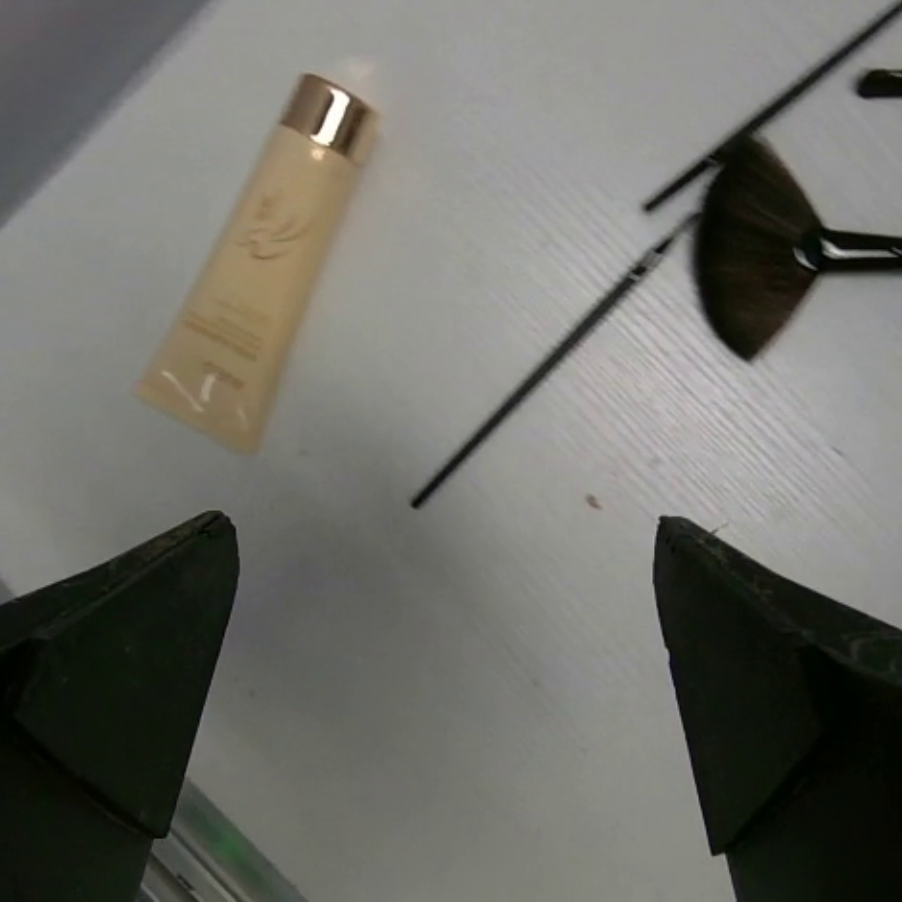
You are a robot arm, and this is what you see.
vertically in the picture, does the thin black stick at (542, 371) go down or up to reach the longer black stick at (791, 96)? up
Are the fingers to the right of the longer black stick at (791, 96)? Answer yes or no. no
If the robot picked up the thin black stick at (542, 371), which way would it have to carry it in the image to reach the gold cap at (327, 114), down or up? up
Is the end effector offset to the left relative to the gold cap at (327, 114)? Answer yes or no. no
